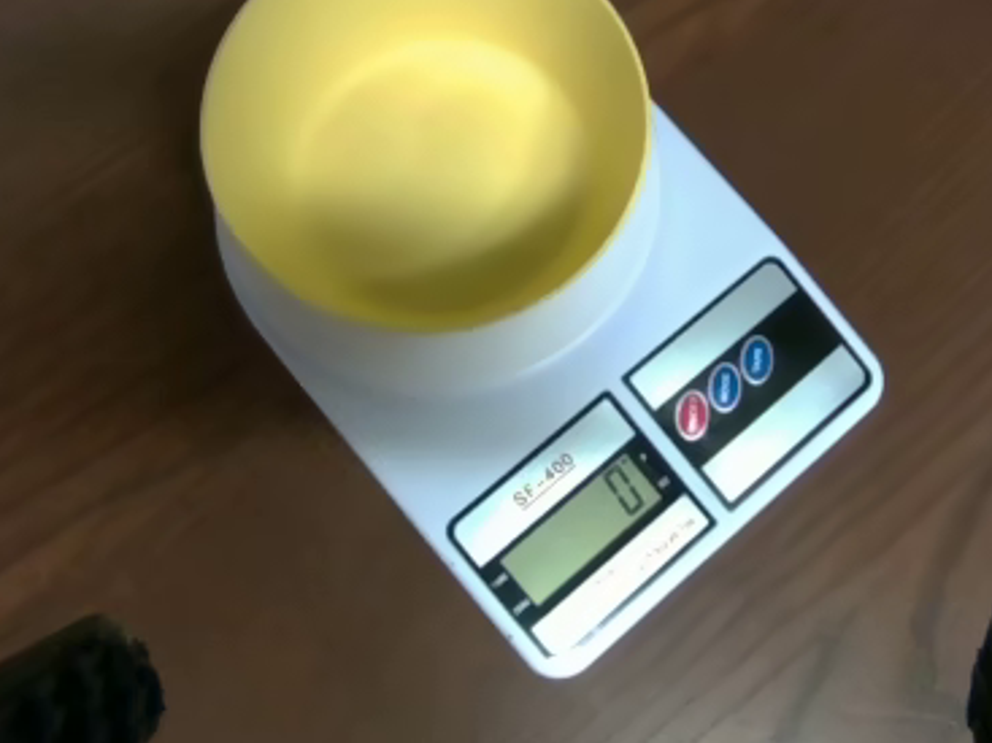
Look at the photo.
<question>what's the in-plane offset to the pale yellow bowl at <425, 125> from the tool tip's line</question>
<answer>Left: 4.4 cm, then up: 1.5 cm</answer>
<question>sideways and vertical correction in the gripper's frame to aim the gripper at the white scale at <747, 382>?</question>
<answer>Right: 6.0 cm, then down: 6.3 cm</answer>
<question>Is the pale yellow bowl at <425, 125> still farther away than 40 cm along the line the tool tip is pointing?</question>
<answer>No</answer>
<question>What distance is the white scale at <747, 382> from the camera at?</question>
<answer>About 28.9 cm</answer>
